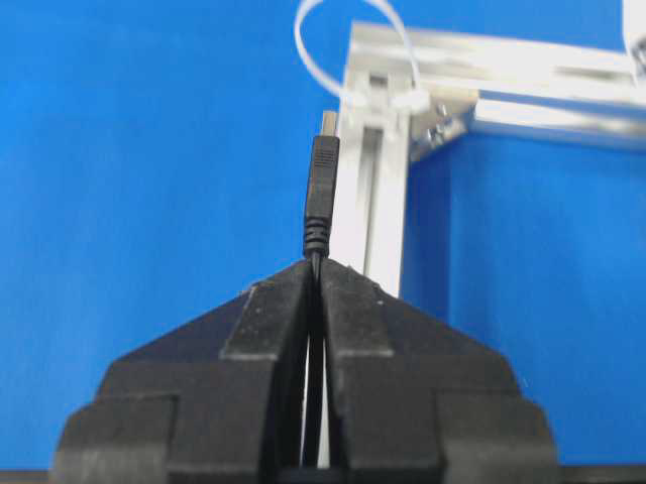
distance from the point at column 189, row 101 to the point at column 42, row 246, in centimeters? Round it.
9 centimeters

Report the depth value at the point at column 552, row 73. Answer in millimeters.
269 millimeters

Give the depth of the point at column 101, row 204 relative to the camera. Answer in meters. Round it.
0.27 meters

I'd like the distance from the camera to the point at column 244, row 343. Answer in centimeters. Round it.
10 centimeters

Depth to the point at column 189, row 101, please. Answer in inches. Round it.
12 inches

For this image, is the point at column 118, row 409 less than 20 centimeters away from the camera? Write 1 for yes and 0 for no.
1

